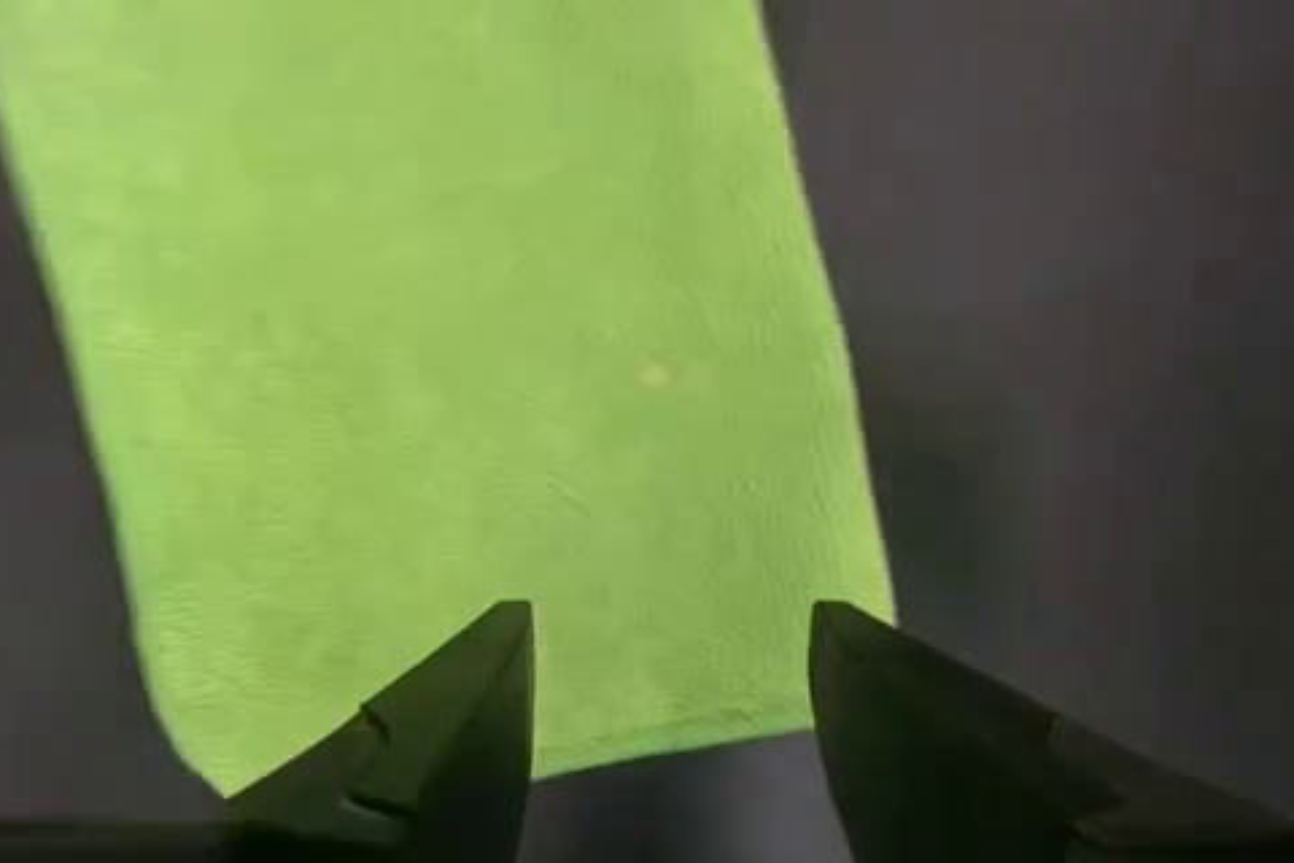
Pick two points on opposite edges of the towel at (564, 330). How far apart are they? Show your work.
Real size ~ 15.4 cm
Edges: (88, 417), (825, 284)
Apparent size = sqrt((825 - 88)**2 + (417 - 284)**2) = 749 px
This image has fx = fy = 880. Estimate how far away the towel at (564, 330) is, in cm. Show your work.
Distance from the camera = focal length * real size / apparent size = 880 * 15.4 / 749 = 18.1 cm
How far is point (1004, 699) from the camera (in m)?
0.079
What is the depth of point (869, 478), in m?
0.169
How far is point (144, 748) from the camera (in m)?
0.194
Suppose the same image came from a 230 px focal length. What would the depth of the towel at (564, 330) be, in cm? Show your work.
Distance from the camera = focal length * real size / apparent size = 230 * 15.4 / 749 = 4.7 cm
